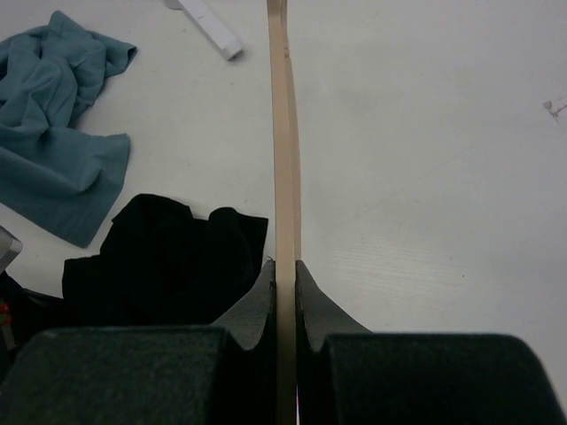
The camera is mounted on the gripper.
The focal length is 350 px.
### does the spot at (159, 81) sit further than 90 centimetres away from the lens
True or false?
false

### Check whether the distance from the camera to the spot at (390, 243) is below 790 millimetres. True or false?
true

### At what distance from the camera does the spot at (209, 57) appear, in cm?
53.4

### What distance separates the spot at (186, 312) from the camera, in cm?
37.8

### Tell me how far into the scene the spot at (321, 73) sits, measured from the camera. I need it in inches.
19.5

